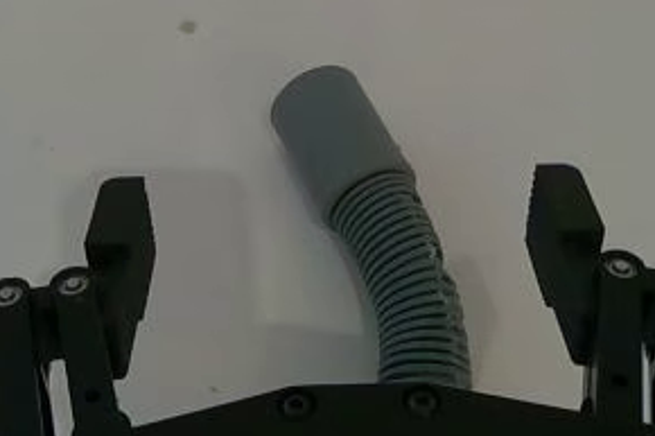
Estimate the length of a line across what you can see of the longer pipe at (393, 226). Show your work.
Actual size ≈ 2.2 cm
Opposite edges: (345, 246), (428, 212)
Size in the image = √((428 − 345)² + (246 − 212)²) = 90 px
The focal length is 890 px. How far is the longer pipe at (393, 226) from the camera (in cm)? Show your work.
Distance = focal length × actual size / size in the image = 890 × 2.2 / 90 = 21.8 cm
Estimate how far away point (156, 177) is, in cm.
24.1
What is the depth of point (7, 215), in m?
0.232
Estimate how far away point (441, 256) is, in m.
0.207
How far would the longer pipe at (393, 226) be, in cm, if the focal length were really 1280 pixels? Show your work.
Distance = focal length × actual size / size in the image = 1280 × 2.2 / 90 = 31.3 cm
